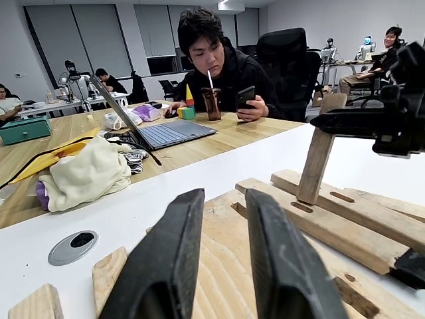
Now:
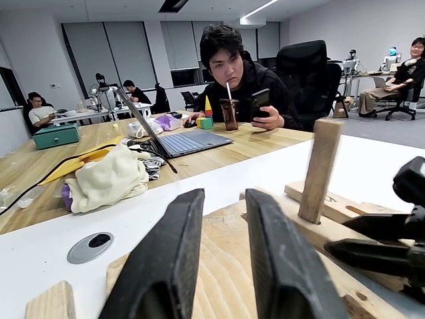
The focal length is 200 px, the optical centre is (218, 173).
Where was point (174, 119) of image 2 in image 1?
[153, 110]
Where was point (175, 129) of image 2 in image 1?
[155, 119]
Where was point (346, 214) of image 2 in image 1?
[331, 200]
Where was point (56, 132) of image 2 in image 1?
[24, 126]
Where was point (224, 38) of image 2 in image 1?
[204, 25]
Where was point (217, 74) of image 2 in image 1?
[198, 62]
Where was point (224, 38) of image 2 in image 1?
[203, 24]
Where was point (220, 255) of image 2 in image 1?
[212, 246]
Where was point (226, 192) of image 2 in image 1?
[214, 183]
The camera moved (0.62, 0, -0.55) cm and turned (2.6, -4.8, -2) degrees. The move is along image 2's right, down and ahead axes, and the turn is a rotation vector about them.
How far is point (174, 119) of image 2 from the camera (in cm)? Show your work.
Match in image 1: (153, 110)
Lens distortion: small
Corrected for the turn = (153, 110) rotated by (-2.6, 4.8, 2) degrees = (174, 119)
Parallax in x = 174 - 174 = 0 px, too small to triangulate
Estimated depth ≈ 103.8 cm
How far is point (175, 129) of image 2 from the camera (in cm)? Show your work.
Match in image 1: (155, 119)
Lens distortion: small
Corrected for the turn = (155, 119) rotated by (-2.6, 4.8, 2) degrees = (175, 128)
Parallax in y = 128 - 129 = -1 px, too small to triangulate
Estimated depth ≈ 101.0 cm
